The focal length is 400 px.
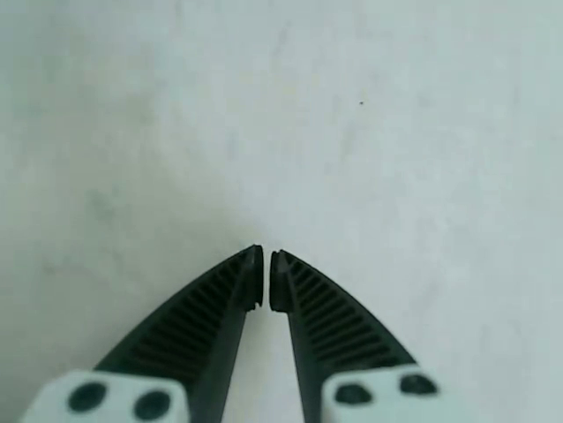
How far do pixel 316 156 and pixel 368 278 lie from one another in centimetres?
4.6

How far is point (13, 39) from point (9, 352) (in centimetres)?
10.6

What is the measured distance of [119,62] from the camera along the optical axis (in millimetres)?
139

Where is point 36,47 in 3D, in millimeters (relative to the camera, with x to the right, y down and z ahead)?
(-84, -57, 139)

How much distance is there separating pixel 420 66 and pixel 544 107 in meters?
0.05

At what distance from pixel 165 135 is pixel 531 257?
0.14 m

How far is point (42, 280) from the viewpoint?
0.438 ft

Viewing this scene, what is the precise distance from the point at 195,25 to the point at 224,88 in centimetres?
2.5

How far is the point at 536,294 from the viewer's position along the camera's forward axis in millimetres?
139

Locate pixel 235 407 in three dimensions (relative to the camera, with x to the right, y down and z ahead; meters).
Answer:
(-0.015, 0.065, 0.132)

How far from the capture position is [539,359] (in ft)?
0.45

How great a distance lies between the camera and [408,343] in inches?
5.36

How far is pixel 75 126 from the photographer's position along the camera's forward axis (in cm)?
13.8

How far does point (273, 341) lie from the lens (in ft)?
0.44

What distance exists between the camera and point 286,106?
0.460 ft

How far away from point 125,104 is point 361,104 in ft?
0.27

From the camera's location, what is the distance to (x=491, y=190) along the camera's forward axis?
0.14m

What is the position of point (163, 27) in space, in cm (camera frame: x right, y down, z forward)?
(-4.1, -6.4, 14.1)
